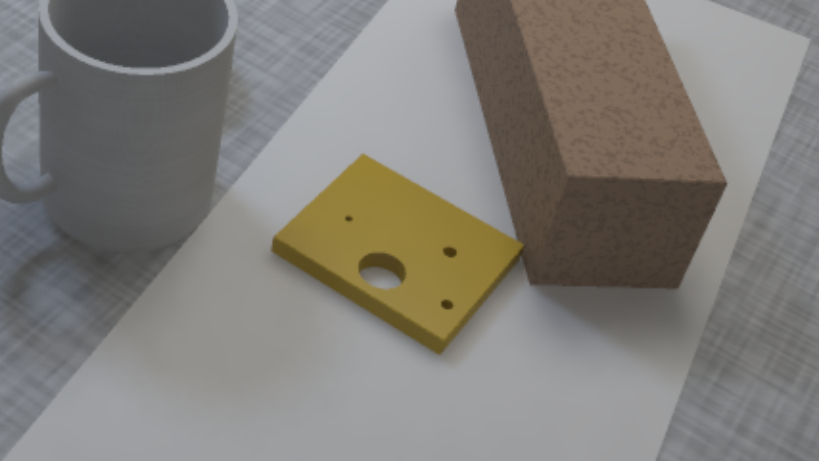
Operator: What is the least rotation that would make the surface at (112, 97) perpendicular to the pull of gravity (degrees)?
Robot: 90
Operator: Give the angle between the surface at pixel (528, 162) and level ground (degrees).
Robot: 90
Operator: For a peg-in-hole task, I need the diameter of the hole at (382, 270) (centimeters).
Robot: 2.5
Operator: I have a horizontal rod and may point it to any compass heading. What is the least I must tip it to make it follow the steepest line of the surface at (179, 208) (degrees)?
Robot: 89
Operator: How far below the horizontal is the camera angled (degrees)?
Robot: 45
